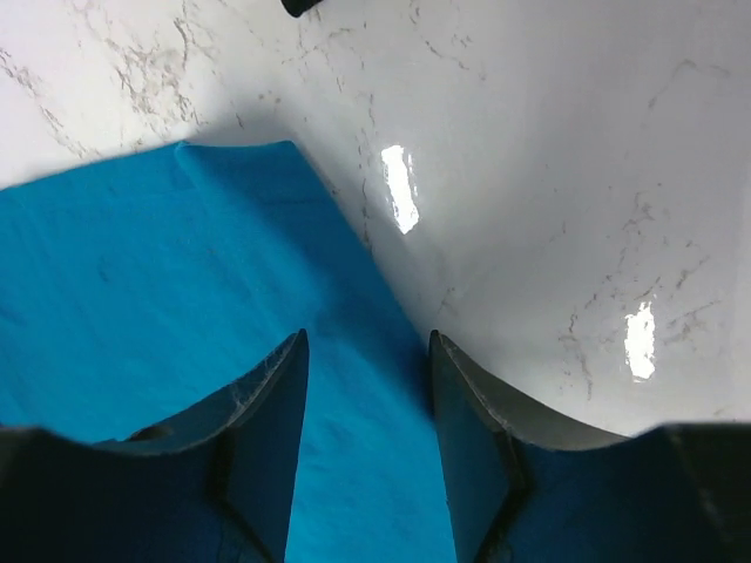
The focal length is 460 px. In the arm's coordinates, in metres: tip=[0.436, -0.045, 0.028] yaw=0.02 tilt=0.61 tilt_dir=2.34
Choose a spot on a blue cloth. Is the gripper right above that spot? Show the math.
Blue cloth: at (157, 269)
Spot straight below the gripper: (383, 328)
Gap right in the image ≈ -0.111 m
Gap up in the image ≈ 0.001 m
Image right, in the arm's axes = (cos(yaw), sin(yaw)) = (cos(0.02), sin(0.02)) = (1.000, 0.020)
Image up, in the arm's axes = (-sin(yaw), cos(yaw)) = (-0.020, 1.000)
Move = gap right × image right + gap up × image up = -0.111 × (1.000, 0.020) + 0.001 × (-0.020, 1.000) = (-0.111, -0.001) m
New position = tip + move = (0.436, -0.045) + (-0.111, -0.001) = (0.325, -0.046) m
Distance to move = √((-0.111)² + (-0.001)²) = 0.111 m
Lined up (within 0.02 m)? 0.111 ≥ 0.02, so no
